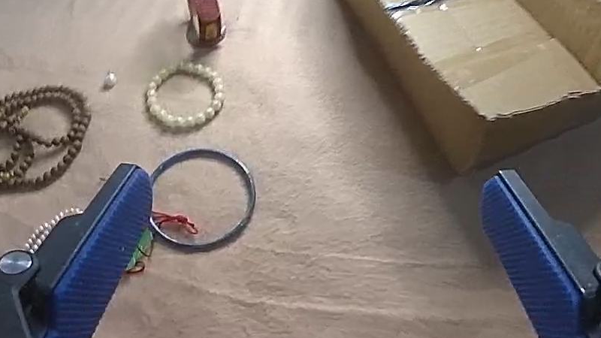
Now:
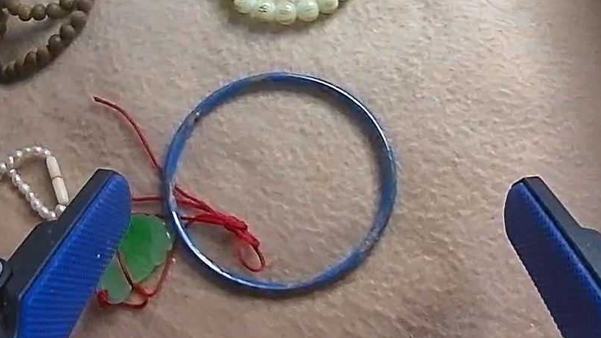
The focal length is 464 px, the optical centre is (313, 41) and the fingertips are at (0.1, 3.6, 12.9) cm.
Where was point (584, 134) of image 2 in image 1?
[357, 148]
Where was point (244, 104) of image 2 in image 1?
[176, 167]
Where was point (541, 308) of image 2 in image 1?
[348, 235]
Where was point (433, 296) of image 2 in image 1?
[284, 236]
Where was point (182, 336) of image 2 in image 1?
[165, 278]
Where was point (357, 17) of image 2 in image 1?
[225, 117]
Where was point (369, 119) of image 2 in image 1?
[237, 162]
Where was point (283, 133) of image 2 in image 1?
[197, 176]
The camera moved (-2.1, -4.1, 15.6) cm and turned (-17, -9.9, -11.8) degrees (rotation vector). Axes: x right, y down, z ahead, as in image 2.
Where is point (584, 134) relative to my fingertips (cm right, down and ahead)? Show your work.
Match in image 1: (357, 148)
Lens distortion: too large to triangulate
Estimated depth: about 14.0 cm
Right of the camera: about 9.5 cm
Down from the camera: about 3.3 cm
From the fingertips = (right, down, depth) - fingertips = (9.5, 3.3, 14.0) - (0.1, 3.6, 12.9) = (9.4, -0.3, 1.1) cm
Between the fingers? no
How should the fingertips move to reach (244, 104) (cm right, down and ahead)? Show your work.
Match in image 1: (176, 167)
Lens distortion: too large to triangulate
Estimated depth: about 14.8 cm
Right of the camera = (x - centre x) * depth / focal length = (244 - 313) * 14.8 / 464 = -2.2 cm
Down from the camera = (y - centre y) * depth / focal length = (104 - 41) * 14.8 / 464 = 2.0 cm
From the fingertips = (right, down, depth) - fingertips = (-2.2, 2.0, 14.8) - (0.1, 3.6, 12.9) = (-2.3, -1.6, 1.9) cm
Between the fingers? no
